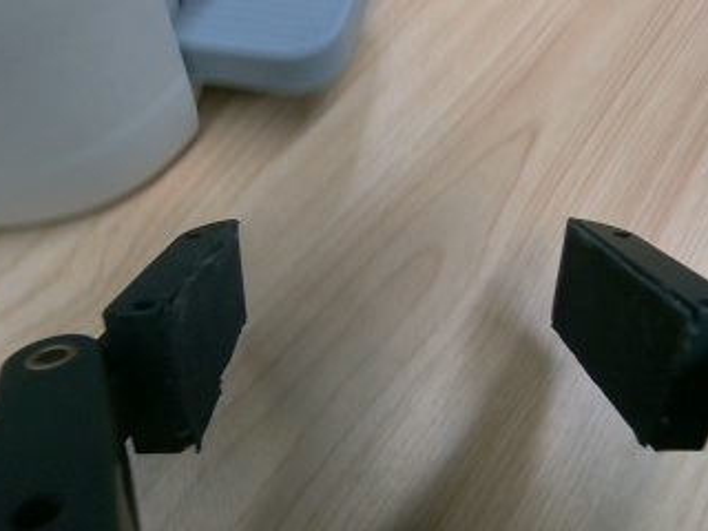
**which is nearer, pixel column 297, row 264 or pixel column 173, row 288
A: pixel column 173, row 288 B: pixel column 297, row 264**
A

**Tell which is farther away: pixel column 315, row 98 or pixel column 32, row 293.
A: pixel column 32, row 293 B: pixel column 315, row 98**
B

**How big is the depth gap between pixel column 129, row 136 and pixel column 611, row 330?
A: 26 mm B: 13 mm**
A

**Determine whether pixel column 383, row 277 is located at a distance greater than 90 mm from the camera.
A: No B: Yes**
B

**How far apart, point to point, are pixel column 383, row 277 and pixel column 611, row 330?
A: 25 mm B: 52 mm C: 12 mm**
B

